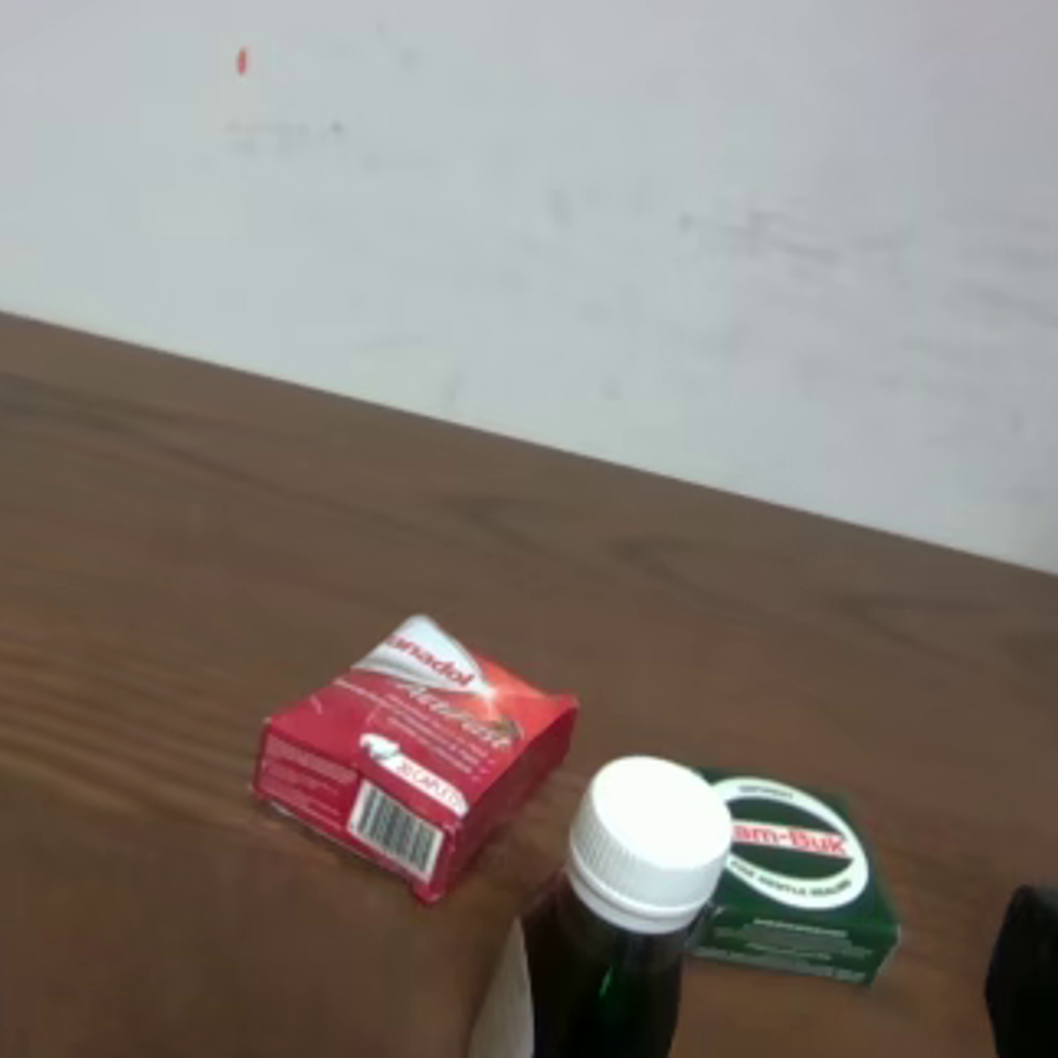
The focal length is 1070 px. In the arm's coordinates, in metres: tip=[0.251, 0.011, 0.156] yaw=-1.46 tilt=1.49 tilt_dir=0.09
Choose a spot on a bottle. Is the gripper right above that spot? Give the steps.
Bottle: at (581, 1000)
Where the gripper would land: below the image
Error right in the image ≈ 0.048 m
Error up in the image ≈ 0.075 m
Image right, in the arm's axes = (cos(yaw), sin(yaw)) = (cos(-1.46), sin(-1.46)) = (0.111, -0.994)
Image up, in the arm's axes = (-sin(yaw), cos(yaw)) = (0.994, 0.111)
Move = error right × image right + error up × image up = 0.048 × (0.111, -0.994) + 0.075 × (0.994, 0.111) = (0.080, -0.039) m
Target = tip + move = (0.251, 0.011) + (0.080, -0.039) = (0.331, -0.028) m
Distance to move = √(0.080² + (-0.039)²) = 0.089 m
Lined up (within 0.02 m)? 0.089 ≥ 0.02, so no
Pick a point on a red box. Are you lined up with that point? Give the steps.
Red box: at (407, 755)
Where the gripper would land: below the image
Error right in the image ≈ 0.013 m
Error up in the image ≈ 0.181 m
Image right, in the arm's axes = (cos(yaw), sin(yaw)) = (cos(-1.46), sin(-1.46)) = (0.111, -0.994)
Image up, in the arm's axes = (-sin(yaw), cos(yaw)) = (0.994, 0.111)
Move = error right × image right + error up × image up = 0.013 × (0.111, -0.994) + 0.181 × (0.994, 0.111) = (0.181, 0.007) m
Target = tip + move = (0.251, 0.011) + (0.181, 0.007) = (0.432, 0.018) m
Distance to move = √(0.181² + 0.007²) = 0.181 m
Lined up (within 0.02 m)? 0.181 ≥ 0.02, so no
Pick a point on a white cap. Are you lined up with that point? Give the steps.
White cap: at (656, 820)
Where the gripper would land: below the image
Error right in the image ≈ 0.052 m
Error up in the image ≈ 0.086 m
Image right, in the arm's axes = (cos(yaw), sin(yaw)) = (cos(-1.46), sin(-1.46)) = (0.111, -0.994)
Image up, in the arm's axes = (-sin(yaw), cos(yaw)) = (0.994, 0.111)
Move = error right × image right + error up × image up = 0.052 × (0.111, -0.994) + 0.086 × (0.994, 0.111) = (0.091, -0.042) m
Target = tip + move = (0.251, 0.011) + (0.091, -0.042) = (0.342, -0.031) m
Distance to move = √(0.091² + (-0.042)²) = 0.100 m
Lined up (within 0.02 m)? 0.100 ≥ 0.02, so no
